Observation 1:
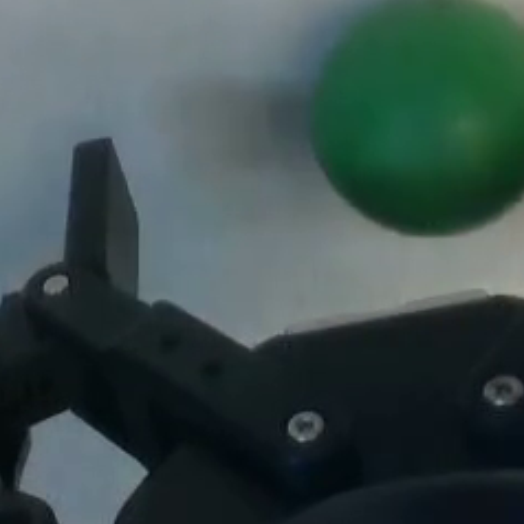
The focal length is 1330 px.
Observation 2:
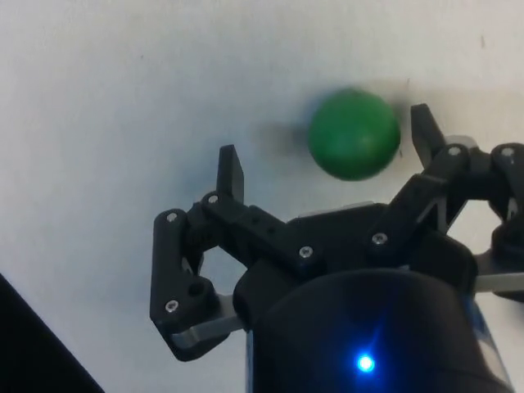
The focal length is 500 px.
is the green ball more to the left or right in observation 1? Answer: Right
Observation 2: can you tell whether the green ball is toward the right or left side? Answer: Right
